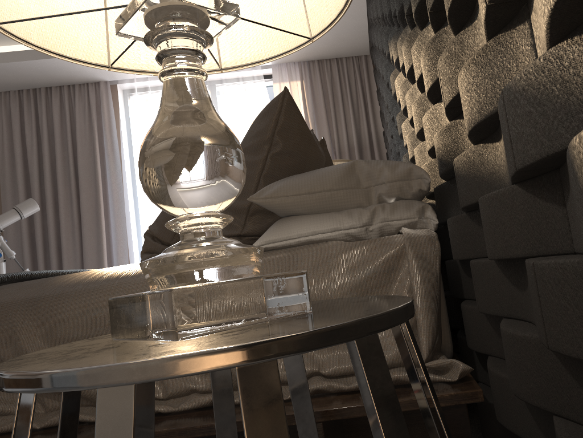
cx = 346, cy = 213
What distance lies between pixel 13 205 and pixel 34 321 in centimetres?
389

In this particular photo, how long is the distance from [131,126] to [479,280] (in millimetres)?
4396

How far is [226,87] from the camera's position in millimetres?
4749

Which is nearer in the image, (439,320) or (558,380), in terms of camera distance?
(558,380)

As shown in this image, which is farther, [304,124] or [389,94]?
[389,94]

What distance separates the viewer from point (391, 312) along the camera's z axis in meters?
0.47

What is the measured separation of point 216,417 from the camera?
798 millimetres

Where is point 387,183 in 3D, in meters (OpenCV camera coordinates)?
(0.10, -0.08, 1.28)

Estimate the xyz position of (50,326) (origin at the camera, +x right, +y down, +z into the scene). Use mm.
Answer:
(-700, 266, 1186)

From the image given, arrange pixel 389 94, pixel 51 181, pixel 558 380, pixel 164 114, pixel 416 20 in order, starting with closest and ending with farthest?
pixel 164 114 → pixel 558 380 → pixel 416 20 → pixel 389 94 → pixel 51 181

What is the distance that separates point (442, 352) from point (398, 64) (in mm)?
1276

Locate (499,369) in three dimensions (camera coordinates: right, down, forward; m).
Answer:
(0.28, 0.28, 0.91)

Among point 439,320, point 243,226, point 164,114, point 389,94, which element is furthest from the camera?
point 389,94

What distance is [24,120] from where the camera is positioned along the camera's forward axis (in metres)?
4.54

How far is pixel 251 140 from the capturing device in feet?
5.29

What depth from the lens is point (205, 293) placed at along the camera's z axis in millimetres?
495

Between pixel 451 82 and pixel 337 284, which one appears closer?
pixel 451 82

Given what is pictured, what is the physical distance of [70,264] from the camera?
4.30 m

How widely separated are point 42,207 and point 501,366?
4.61 metres

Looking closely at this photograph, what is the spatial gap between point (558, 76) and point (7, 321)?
4.30 ft

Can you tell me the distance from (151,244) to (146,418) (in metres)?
1.23

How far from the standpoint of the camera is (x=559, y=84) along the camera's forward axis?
0.46m

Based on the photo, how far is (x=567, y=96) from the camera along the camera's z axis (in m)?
0.46
